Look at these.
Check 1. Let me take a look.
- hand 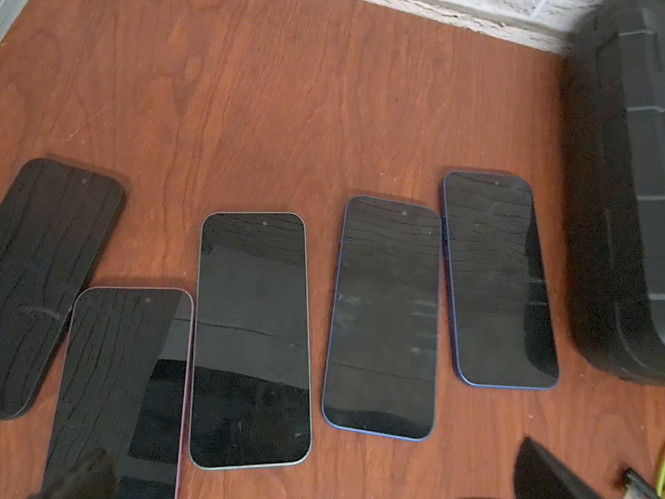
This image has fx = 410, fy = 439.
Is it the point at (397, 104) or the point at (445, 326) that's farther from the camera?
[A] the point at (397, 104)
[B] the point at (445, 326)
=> [A]
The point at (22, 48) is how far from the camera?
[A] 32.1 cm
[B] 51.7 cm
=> [A]
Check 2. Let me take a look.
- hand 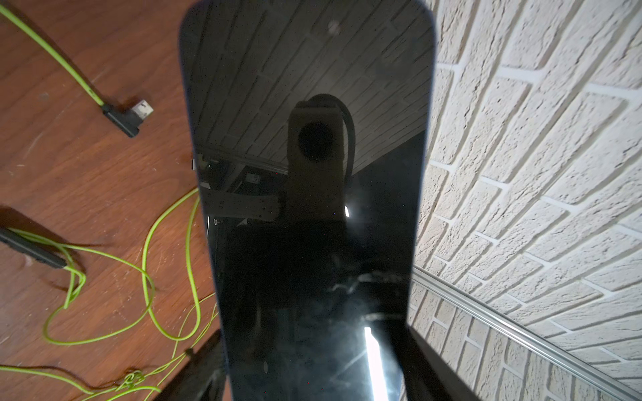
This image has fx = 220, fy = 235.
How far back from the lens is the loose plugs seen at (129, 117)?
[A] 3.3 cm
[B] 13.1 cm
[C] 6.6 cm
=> [B]
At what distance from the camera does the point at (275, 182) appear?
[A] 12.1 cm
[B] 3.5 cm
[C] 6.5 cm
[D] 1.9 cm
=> [C]
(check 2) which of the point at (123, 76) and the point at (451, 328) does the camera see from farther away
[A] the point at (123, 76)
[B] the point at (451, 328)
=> [B]
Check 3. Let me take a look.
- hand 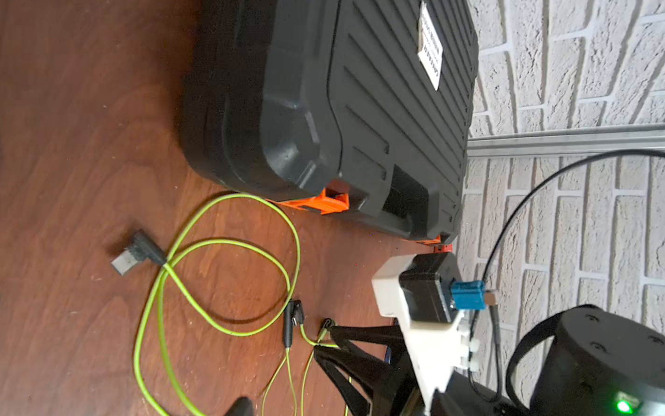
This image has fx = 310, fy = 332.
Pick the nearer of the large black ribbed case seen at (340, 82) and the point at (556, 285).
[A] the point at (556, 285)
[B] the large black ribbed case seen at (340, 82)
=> [B]
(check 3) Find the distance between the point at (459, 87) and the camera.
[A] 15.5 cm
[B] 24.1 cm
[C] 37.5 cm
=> [C]
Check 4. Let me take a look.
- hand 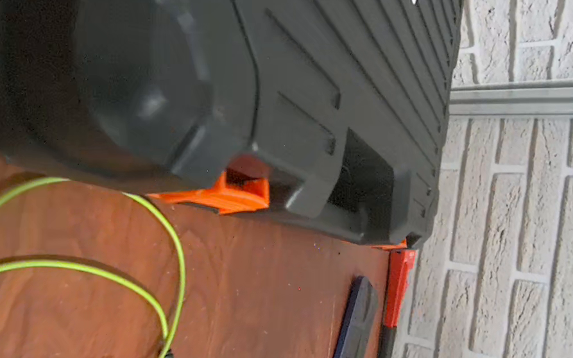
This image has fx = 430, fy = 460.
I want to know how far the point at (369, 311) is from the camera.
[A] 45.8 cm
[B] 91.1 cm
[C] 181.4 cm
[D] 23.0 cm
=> [A]
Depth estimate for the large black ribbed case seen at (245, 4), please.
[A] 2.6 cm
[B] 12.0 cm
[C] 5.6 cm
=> [B]
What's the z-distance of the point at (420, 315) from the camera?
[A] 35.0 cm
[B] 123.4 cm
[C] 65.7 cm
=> [C]
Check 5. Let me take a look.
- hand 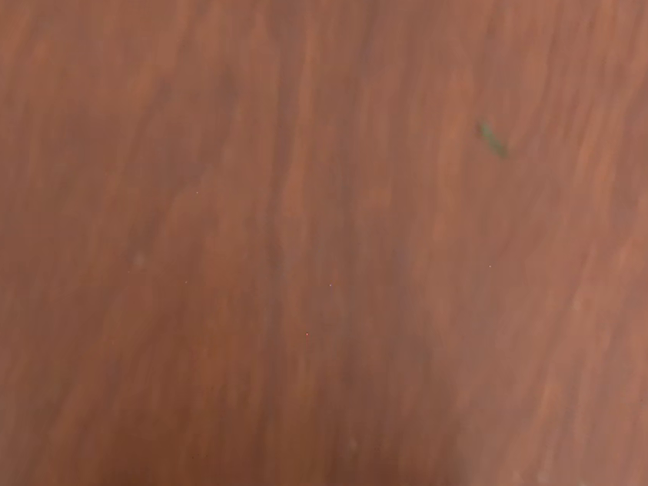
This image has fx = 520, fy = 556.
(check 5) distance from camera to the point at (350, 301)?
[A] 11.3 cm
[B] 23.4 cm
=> [A]
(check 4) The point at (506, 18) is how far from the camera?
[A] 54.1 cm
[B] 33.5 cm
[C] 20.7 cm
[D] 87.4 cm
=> [A]
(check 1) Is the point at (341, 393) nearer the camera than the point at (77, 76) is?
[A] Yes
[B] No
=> [A]
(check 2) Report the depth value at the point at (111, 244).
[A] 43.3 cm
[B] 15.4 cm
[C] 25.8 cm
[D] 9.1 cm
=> [B]
